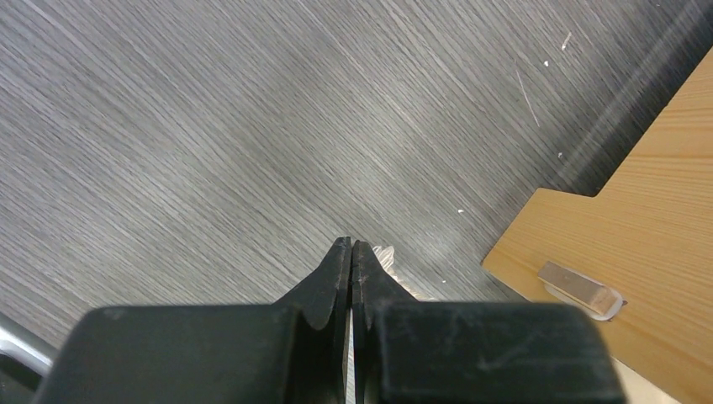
**the depth at pixel (55,105) in m? Tell me briefly.**
0.185 m.

**how far is it pixel (645,75) to pixel (229,279)
(in m) Tell me briefly.**
They're about 0.284 m apart.

**Work out how far pixel (448,61) is from the camera's viewpoint. (in m) Tell me briefly.**
Depth: 0.208 m.

**For this image, is pixel (194,230) less than 0.14 m away from the camera? Answer yes or no.**
no

**Need depth of pixel (229,279) from the camera. (in m) Tell me briefly.**
Roughly 0.210 m from the viewpoint.

**What is the distance between pixel (448,61) and pixel (488,197), measured point to point in m? Tell me briefly.**
Close to 0.084 m.

